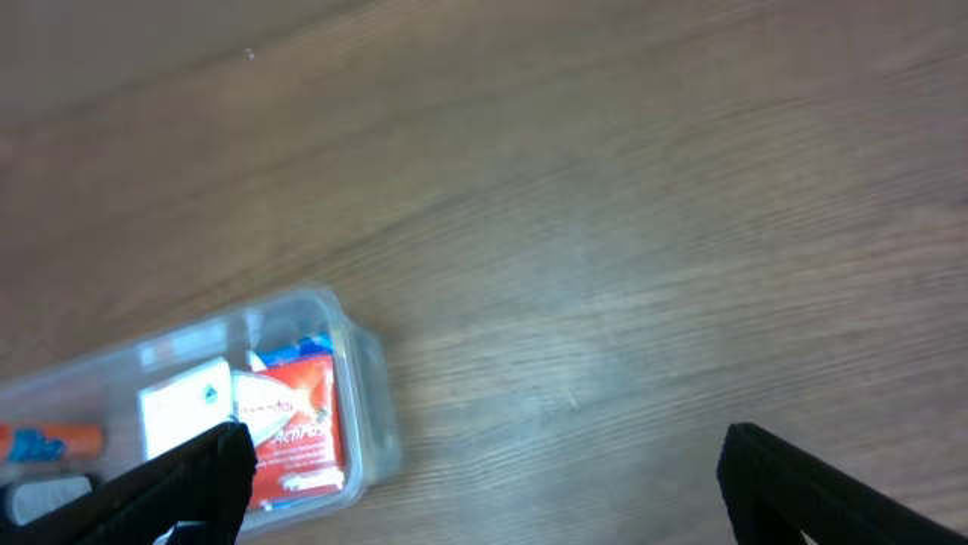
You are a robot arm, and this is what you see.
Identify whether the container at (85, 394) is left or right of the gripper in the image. Left for the container.
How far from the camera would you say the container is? It's roughly 376 millimeters from the lens.
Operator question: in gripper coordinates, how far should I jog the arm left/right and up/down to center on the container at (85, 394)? The gripper should go 307 millimeters left and 172 millimeters down.
